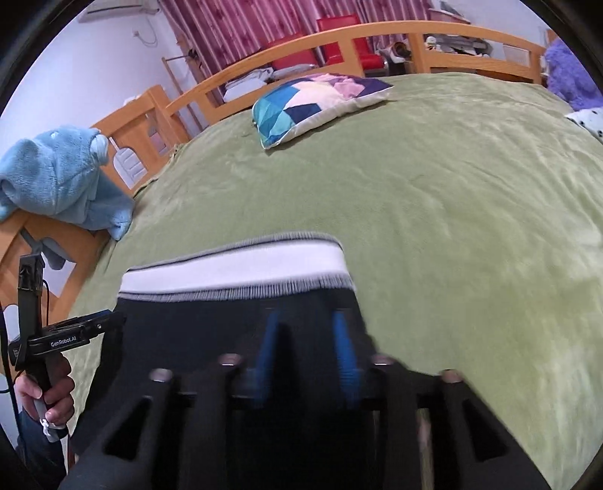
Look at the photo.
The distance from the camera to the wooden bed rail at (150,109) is 74.5 cm.
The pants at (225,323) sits 14.6 cm from the camera.
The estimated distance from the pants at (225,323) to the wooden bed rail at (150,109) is 116.9 cm.
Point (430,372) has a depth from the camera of 13.3 cm.
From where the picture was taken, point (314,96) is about 43.2 cm away.
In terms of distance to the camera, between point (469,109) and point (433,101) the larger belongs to point (433,101).
